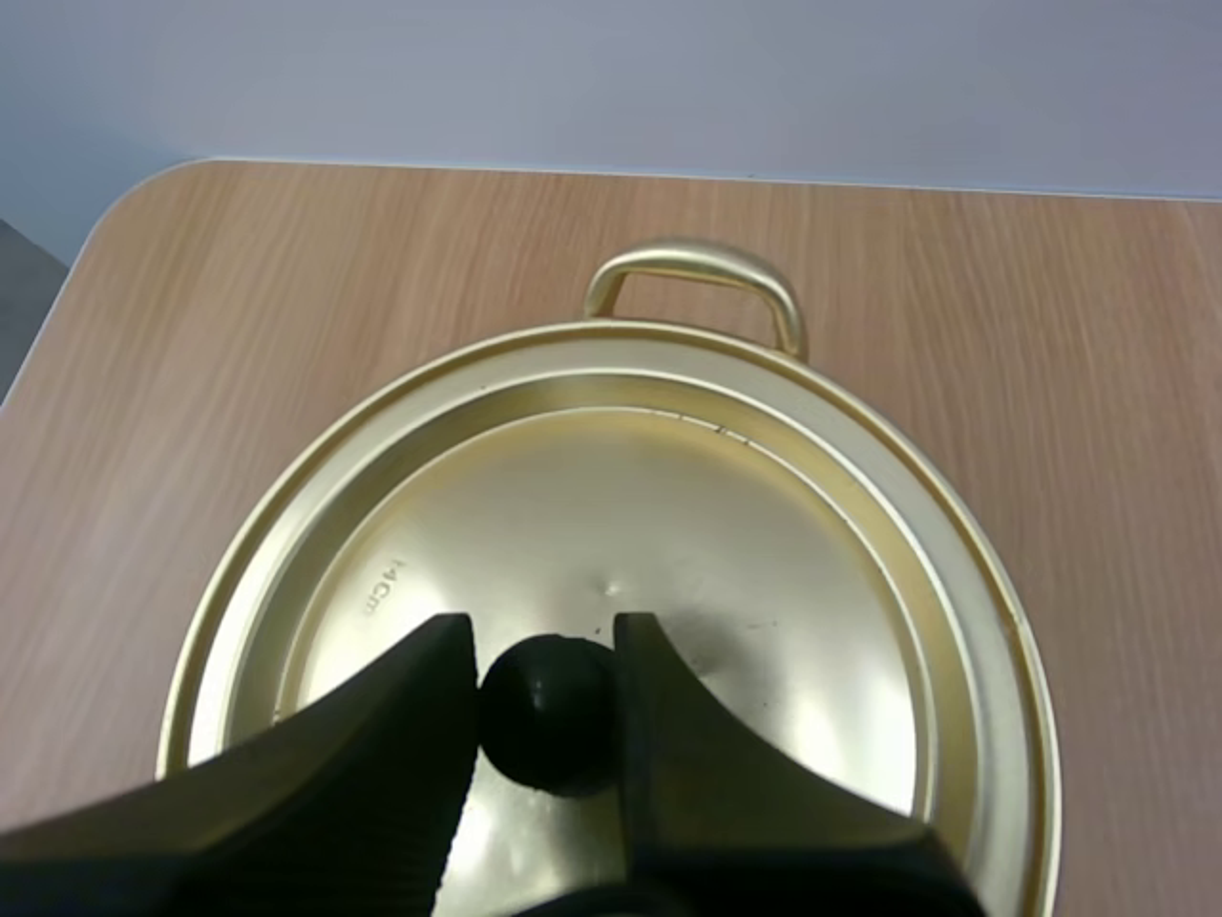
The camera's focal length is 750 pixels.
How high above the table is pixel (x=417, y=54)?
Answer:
5.4 cm.
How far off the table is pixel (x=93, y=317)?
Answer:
0.0 cm.
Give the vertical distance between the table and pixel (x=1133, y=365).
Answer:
0.0 cm.
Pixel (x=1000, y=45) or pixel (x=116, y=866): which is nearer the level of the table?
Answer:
Pixel (x=1000, y=45).
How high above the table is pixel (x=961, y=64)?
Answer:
5.4 cm.
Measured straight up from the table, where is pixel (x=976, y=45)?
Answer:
6.0 cm.
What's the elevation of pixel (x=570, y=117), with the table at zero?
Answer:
2.8 cm.
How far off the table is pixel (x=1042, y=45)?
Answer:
6.0 cm.
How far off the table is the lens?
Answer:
22.6 cm.
